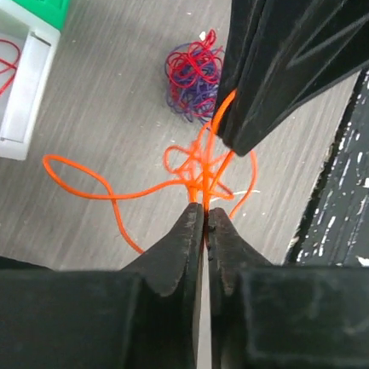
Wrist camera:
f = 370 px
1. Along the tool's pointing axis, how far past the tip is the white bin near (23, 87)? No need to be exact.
169 millimetres
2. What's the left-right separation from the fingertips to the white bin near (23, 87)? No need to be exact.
left by 155 millimetres
